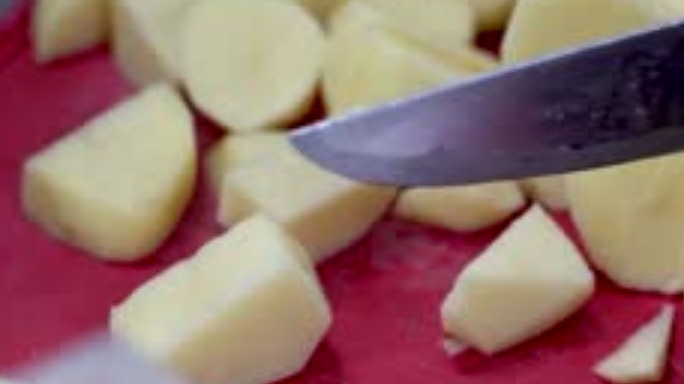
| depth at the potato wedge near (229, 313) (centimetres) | 69.2 |
